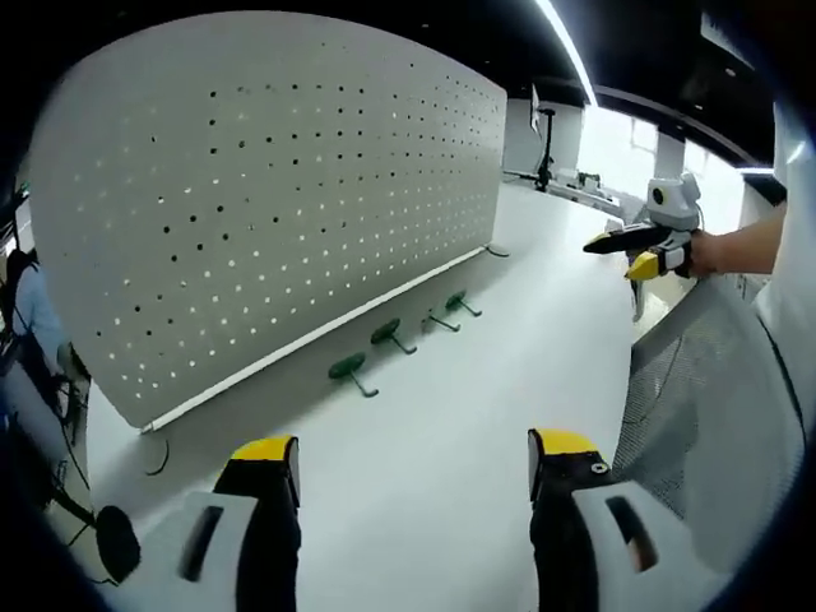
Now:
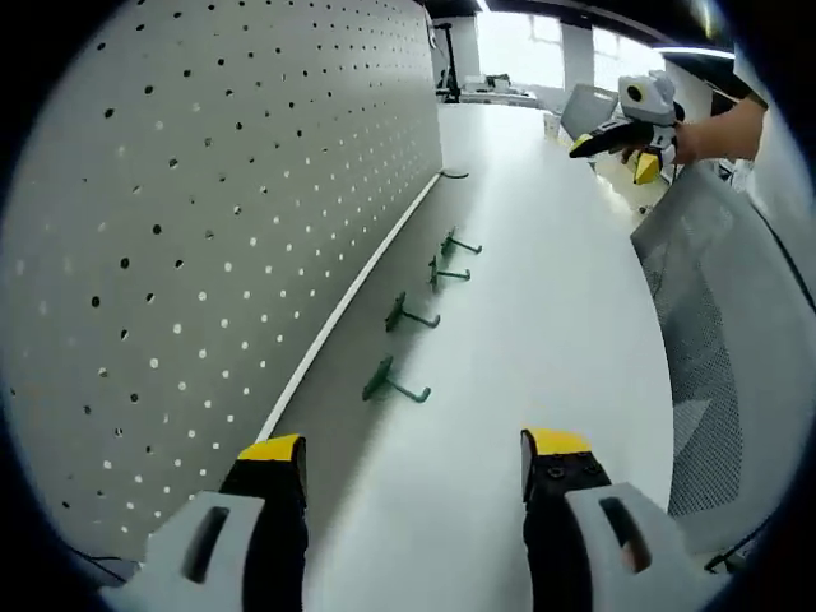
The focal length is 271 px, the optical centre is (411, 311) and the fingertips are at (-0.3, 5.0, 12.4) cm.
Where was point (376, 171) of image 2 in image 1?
[417, 225]
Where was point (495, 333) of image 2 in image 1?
[454, 375]
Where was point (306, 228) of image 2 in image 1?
[325, 252]
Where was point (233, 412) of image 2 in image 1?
[217, 350]
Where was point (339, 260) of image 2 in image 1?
[345, 287]
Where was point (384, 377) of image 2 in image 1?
[351, 370]
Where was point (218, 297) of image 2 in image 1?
[241, 270]
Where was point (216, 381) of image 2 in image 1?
[214, 322]
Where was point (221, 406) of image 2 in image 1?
[209, 340]
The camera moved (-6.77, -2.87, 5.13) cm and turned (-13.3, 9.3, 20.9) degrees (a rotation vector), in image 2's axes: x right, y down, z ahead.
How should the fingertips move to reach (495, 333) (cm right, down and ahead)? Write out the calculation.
Same point in image 1: (454, 375)
Lens distortion: small
Corrected for the turn = (454, 375) rotated by (13.3, -9.3, -20.9) degrees = (418, 301)
Disparity in x = 418 - 495 = -77 px
Pixels from centre = 418 - 411 = 7 px
Depth = (focal length * move right - pixels from centre * move ahead) / disparity = (271 * (-6.77) - 7 * 5.13) / (-77) = (-1834.67 - 35.91) / (-77) = -1870.58 / (-77) = 24.3 cm
Right of the camera ≈ 7.8 cm
Down from the camera ≈ 2.0 cm
From the fingertips = (right, down, depth) - fingertips = (7.8, 2.0, 24.3) - (-0.3, 5.0, 12.4) = (8.1, -3.0, 11.9) cm
Between the fingers? no
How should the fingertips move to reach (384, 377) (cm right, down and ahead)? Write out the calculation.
Same point in image 1: (351, 370)
Lens distortion: small
Corrected for the turn = (351, 370) rotated by (13.3, -9.3, -20.9) degrees = (321, 334)
Disparity in x = 321 - 384 = -63 px
Pixels from centre = 321 - 411 = -90 px
Depth = (focal length * move right - pixels from centre * move ahead) / disparity = (271 * (-6.77) - (-90) * 5.13) / (-63) = (-1834.67 - (-461.7)) / (-63) = -1372.97 / (-63) = 21.8 cm
Right of the camera = (x - centre x) * depth / focal length = (384 - 411) * 21.8 / 271 = -2.2 cm
Down from the camera = (y - centre y) * depth / focal length = (377 - 311) * 21.8 / 271 = 5.3 cm
From the fingertips = (right, down, depth) - fingertips = (-2.2, 5.3, 21.8) - (-0.3, 5.0, 12.4) = (-1.9, 0.3, 9.4) cm
Between the fingers? no
